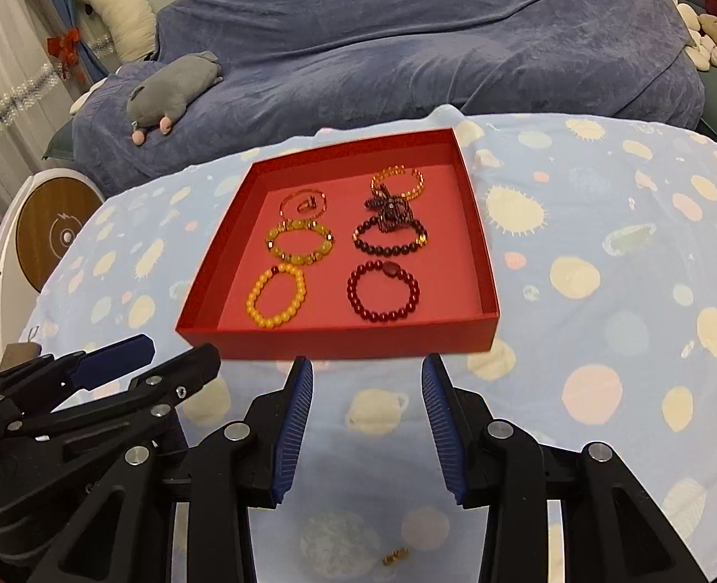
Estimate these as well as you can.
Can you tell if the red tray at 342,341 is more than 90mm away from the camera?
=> yes
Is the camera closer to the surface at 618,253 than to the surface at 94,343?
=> yes
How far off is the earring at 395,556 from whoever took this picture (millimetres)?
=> 165
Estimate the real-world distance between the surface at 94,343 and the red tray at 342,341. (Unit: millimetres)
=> 349
